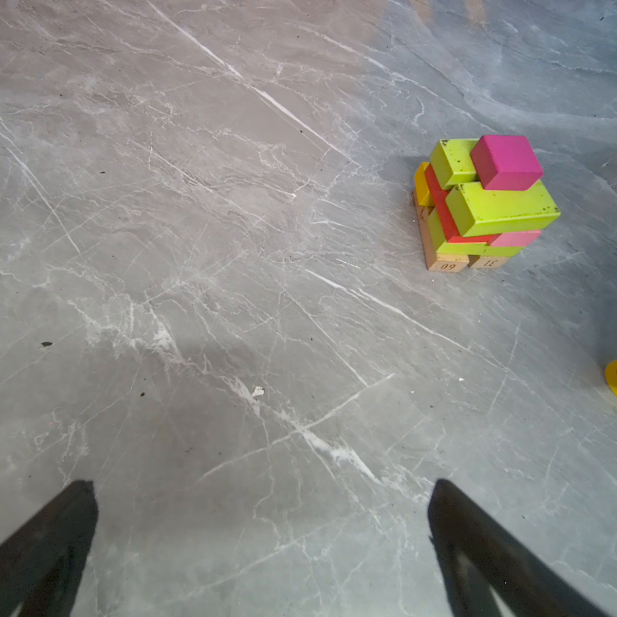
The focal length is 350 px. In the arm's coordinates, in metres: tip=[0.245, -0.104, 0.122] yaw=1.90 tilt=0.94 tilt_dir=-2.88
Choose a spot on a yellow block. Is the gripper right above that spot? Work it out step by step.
Yellow block: at (451, 159)
Where the gripper would land: (240, 497)
Error right in the picture ≈ 0.133 m
Error up in the picture ≈ 0.187 m
Picture right, in the arm's axes = (cos(yaw), sin(yaw)) = (cos(1.90), sin(1.90)) = (-0.323, 0.946)
Picture up, in the arm's axes = (-sin(yaw), cos(yaw)) = (-0.946, -0.323)
Move = error right × picture right + error up × picture up = 0.133 × (-0.323, 0.946) + 0.187 × (-0.946, -0.323) = (-0.220, 0.065) m
Target = tip + move = (0.245, -0.104) + (-0.220, 0.065) = (0.025, -0.039) m
Distance to move = √((-0.220)² + 0.065²) = 0.229 m
Lined up (within 0.02 m)? 0.229 ≥ 0.02, so no
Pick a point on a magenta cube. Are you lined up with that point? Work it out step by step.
Magenta cube: at (509, 170)
Where the gripper would land: (240, 497)
Error right in the picture ≈ 0.154 m
Error up in the picture ≈ 0.164 m
Picture right, in the arm's axes = (cos(yaw), sin(yaw)) = (cos(1.90), sin(1.90)) = (-0.323, 0.946)
Picture up, in the arm's axes = (-sin(yaw), cos(yaw)) = (-0.946, -0.323)
Move = error right × picture right + error up × picture up = 0.154 × (-0.323, 0.946) + 0.164 × (-0.946, -0.323) = (-0.205, 0.093) m
Target = tip + move = (0.245, -0.104) + (-0.205, 0.093) = (0.040, -0.011) m
Distance to move = √((-0.205)² + 0.093²) = 0.225 m
Lined up (within 0.02 m)? 0.225 ≥ 0.02, so no
